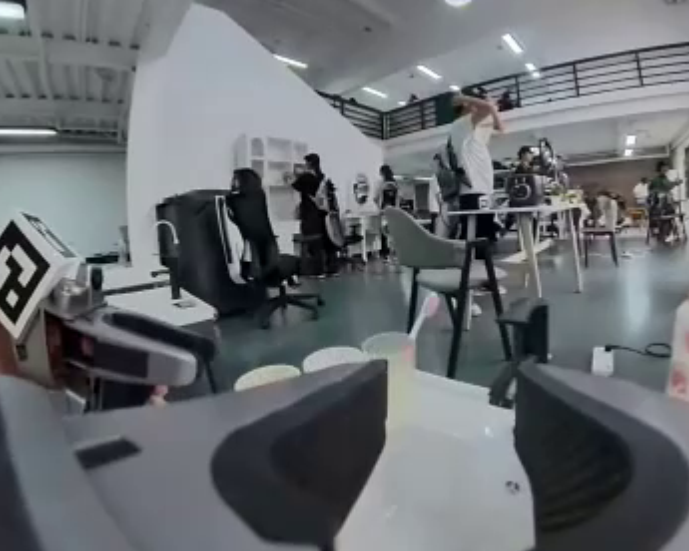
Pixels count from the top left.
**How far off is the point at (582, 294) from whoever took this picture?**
Close to 6.3 feet.

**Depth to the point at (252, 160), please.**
Maybe 12.9 feet.

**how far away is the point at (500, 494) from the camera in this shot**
The point at (500, 494) sits about 1.0 feet away.

